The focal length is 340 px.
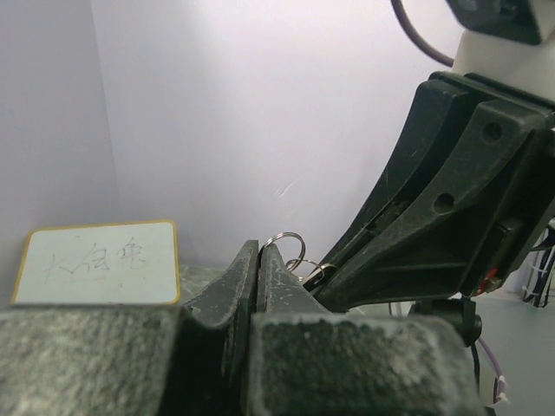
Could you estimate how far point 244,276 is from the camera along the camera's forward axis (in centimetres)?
10.6

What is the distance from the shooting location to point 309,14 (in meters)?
0.670

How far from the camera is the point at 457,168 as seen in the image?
0.142 meters

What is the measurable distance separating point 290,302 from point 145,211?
2.956 feet

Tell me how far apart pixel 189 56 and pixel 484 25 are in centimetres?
72.1

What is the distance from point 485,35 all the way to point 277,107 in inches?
24.34

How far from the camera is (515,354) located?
565 mm

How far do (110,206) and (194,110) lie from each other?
0.350 m

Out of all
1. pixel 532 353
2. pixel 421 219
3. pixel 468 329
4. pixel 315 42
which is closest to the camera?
pixel 421 219

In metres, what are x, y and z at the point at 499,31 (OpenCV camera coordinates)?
(0.094, -0.076, 0.142)

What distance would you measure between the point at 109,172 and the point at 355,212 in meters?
0.632

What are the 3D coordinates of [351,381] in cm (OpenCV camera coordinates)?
(0.7, 1.5, 3.0)

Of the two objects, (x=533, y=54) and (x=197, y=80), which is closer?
(x=533, y=54)

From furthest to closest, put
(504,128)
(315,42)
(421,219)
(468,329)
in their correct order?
(315,42) > (468,329) > (421,219) > (504,128)

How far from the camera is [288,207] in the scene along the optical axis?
810 mm

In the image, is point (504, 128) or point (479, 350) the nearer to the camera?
point (504, 128)

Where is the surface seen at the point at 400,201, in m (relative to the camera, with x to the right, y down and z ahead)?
(0.059, -0.004, 0.163)

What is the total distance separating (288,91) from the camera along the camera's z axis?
28.61 inches

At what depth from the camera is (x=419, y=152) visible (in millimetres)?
157

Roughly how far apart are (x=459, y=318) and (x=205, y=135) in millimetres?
632

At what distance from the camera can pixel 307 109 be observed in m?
0.729

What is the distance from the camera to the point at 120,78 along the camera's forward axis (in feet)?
2.652

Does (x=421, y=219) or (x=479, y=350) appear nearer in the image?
(x=421, y=219)
